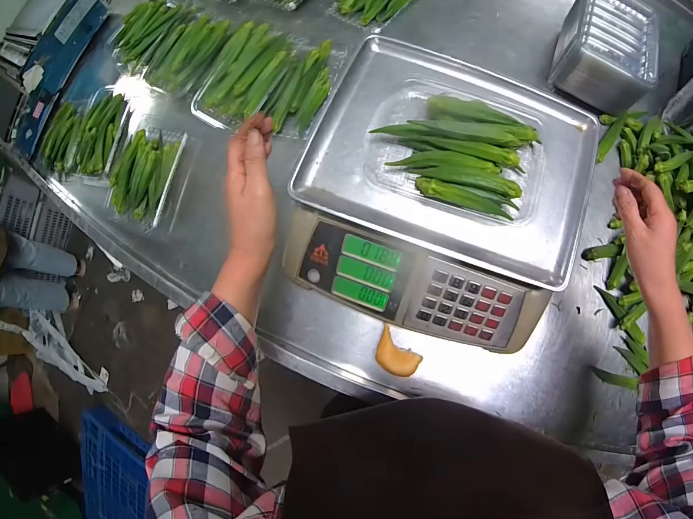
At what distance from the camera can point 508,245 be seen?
0.373 meters

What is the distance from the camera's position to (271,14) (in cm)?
56.0

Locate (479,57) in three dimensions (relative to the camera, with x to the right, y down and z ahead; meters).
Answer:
(0.202, -0.331, 0.495)

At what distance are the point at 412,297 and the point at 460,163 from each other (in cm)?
17.2

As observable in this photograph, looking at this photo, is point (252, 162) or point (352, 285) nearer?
point (252, 162)

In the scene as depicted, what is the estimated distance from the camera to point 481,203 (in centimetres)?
35.6

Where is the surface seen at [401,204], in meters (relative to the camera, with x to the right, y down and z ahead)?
(0.060, -0.061, 0.394)

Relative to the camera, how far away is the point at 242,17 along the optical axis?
1.881 ft

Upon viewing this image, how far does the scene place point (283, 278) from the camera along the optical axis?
510 mm

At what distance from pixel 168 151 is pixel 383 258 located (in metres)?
0.404

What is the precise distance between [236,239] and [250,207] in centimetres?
3.4

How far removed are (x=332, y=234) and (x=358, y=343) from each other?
0.505 ft

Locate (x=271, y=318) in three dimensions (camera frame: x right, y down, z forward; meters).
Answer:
(-0.110, 0.085, 0.510)

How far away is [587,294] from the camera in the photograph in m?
0.443

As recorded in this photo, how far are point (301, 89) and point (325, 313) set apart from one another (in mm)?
329

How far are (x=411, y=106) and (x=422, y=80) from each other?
3.9 centimetres

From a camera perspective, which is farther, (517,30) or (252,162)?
(517,30)

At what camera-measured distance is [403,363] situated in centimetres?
44.9

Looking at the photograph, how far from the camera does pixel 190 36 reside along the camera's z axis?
1.606ft

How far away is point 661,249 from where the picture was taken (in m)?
0.249
